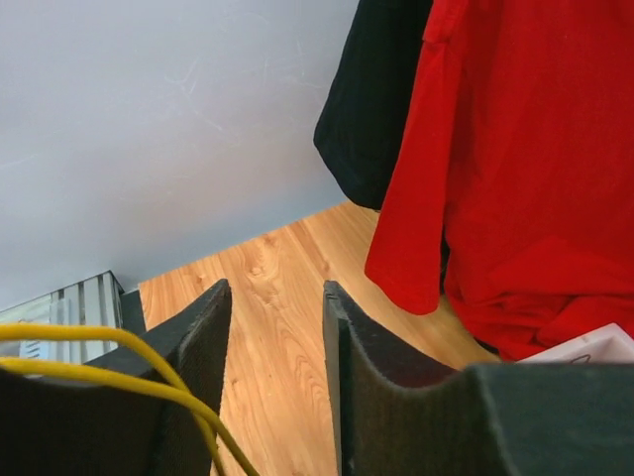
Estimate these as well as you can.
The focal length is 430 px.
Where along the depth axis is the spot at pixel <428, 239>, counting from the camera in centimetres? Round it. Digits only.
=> 34
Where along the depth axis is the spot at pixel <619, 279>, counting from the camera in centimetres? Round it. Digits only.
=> 45
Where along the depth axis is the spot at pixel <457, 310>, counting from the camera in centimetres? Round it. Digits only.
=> 49
